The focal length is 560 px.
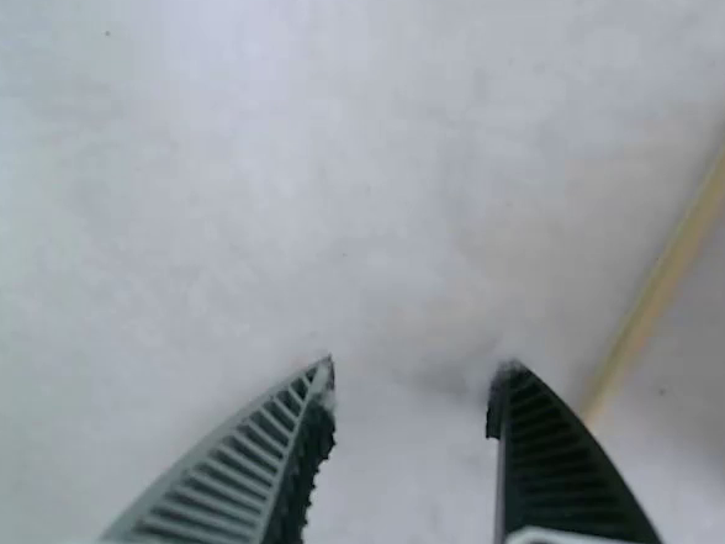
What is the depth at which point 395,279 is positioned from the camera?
4.92 inches

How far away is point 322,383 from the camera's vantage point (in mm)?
123

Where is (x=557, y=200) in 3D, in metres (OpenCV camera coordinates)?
(0.041, -0.015, 0.120)

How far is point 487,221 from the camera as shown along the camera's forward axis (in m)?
0.121

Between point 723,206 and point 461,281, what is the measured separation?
2.16 inches

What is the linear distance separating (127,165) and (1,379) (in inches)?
2.57

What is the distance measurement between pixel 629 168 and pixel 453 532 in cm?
9.3

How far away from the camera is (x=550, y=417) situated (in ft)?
0.336

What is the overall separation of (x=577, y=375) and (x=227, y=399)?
3.19 inches

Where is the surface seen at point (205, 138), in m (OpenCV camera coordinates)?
(-0.034, -0.029, 0.122)

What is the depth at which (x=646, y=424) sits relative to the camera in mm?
127

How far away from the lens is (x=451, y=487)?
13.4cm

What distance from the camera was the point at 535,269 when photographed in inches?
4.83

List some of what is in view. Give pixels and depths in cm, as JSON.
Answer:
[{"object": "tan strip", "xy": [689, 233], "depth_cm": 11.9}]

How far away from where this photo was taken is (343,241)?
124 millimetres
